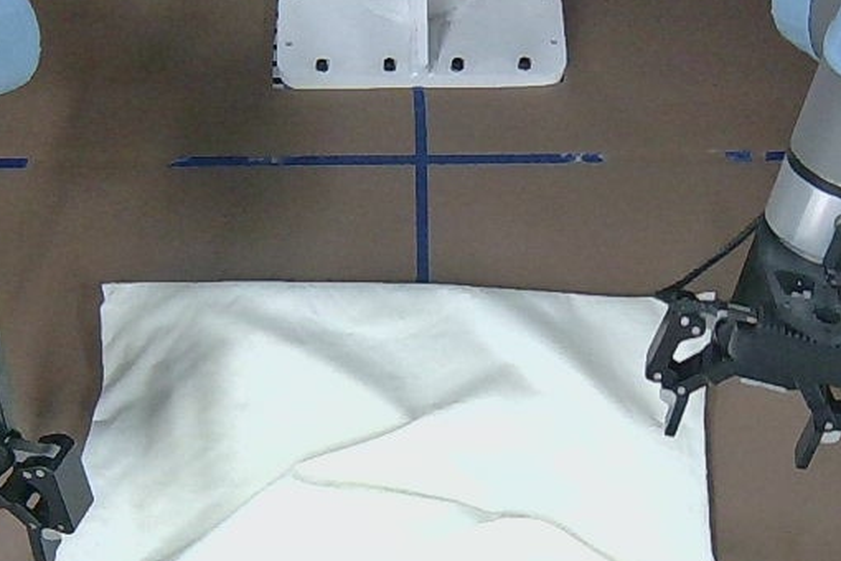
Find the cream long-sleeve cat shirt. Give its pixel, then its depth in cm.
(310, 497), 83.1 cm
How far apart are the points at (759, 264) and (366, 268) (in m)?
0.402
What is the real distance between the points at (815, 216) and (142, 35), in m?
0.701
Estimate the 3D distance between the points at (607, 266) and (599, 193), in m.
0.074
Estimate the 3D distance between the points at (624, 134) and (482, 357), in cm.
27.0
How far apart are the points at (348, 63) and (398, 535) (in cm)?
45.1
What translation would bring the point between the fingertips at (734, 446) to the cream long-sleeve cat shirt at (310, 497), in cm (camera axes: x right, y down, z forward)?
-29.9, 3.7, 5.2
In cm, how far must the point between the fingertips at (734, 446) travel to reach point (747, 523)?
11.5
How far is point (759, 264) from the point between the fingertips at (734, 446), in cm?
16.7
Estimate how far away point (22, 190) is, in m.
0.965
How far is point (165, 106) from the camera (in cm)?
101.3
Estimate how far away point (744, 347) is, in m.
0.712
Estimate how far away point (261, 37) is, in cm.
104.3
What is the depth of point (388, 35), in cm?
103.9
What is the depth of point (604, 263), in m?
0.964
